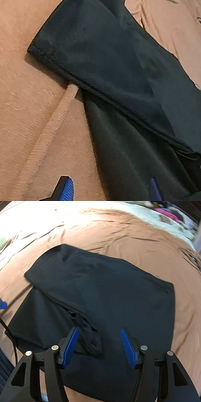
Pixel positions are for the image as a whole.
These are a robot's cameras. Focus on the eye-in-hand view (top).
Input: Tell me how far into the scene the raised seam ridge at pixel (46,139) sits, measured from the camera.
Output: 138 mm or so.
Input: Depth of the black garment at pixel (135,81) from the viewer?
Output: Somewhere near 220 mm.
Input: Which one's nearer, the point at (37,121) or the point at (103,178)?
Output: Pretty sure it's the point at (37,121).
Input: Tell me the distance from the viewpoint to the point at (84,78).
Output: Its depth is about 173 mm.
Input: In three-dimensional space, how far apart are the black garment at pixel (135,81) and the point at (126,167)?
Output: My estimate is 94 mm.
